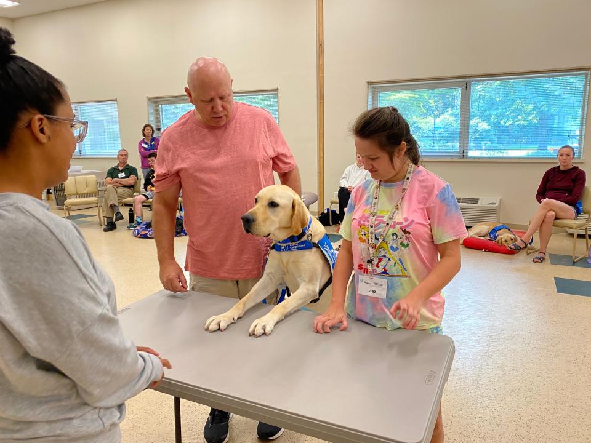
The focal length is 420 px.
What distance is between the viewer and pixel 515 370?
251 cm

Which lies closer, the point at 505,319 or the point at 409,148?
the point at 409,148

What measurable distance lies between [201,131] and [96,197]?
6.81 m

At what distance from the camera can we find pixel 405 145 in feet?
4.43

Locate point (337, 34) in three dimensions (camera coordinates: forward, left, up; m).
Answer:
(7.03, -0.70, 3.14)

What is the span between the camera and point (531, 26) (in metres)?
5.88

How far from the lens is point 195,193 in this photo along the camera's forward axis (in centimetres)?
175

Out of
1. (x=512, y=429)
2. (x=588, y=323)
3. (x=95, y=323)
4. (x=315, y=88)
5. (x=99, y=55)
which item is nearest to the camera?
(x=95, y=323)

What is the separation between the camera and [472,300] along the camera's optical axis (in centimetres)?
365

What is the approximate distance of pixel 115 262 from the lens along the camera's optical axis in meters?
5.01

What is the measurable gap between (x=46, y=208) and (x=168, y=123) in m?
9.10

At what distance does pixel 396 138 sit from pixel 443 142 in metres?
5.95

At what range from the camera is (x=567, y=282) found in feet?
13.2

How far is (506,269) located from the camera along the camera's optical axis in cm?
449

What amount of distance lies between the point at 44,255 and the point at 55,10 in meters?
11.6

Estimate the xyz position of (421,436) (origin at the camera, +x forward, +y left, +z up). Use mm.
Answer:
(863, -260, -444)

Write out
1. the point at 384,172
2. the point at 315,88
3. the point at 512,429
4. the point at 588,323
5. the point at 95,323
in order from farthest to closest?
the point at 315,88 → the point at 588,323 → the point at 512,429 → the point at 384,172 → the point at 95,323

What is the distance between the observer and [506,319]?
3.23 m

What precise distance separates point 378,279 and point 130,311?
932mm

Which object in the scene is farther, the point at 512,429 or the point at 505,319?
the point at 505,319

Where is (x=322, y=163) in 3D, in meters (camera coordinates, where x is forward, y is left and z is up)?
(6.84, -0.44, 0.95)

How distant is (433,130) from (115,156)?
7.21 meters

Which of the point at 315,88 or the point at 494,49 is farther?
the point at 315,88
